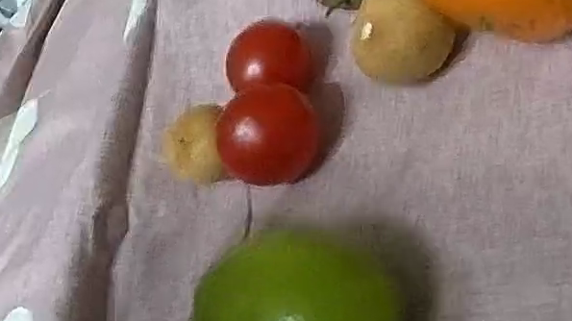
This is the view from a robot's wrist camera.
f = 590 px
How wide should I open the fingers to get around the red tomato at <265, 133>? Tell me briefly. roughly 1.1 inches
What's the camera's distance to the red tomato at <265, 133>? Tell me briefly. That's 5.9 inches.
